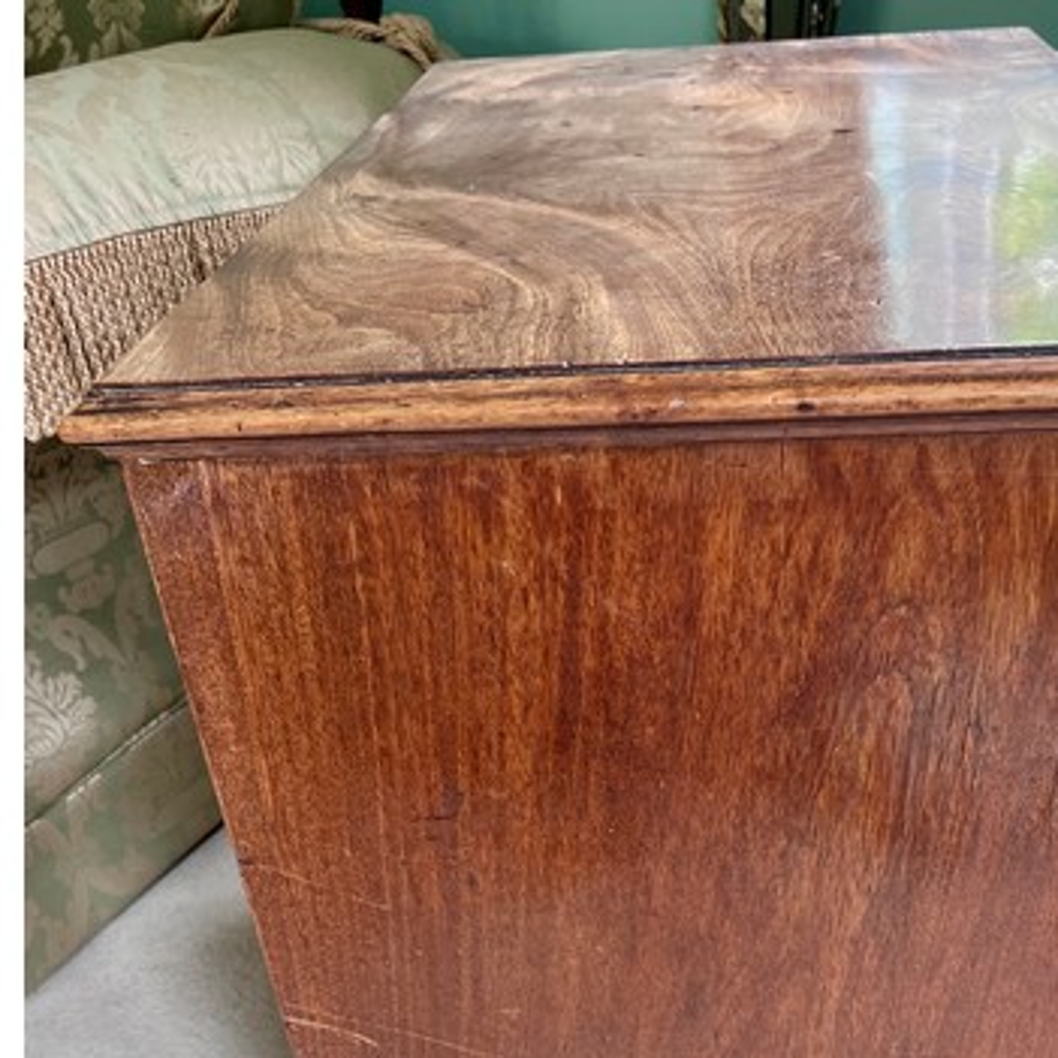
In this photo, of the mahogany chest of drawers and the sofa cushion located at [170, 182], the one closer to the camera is the mahogany chest of drawers.
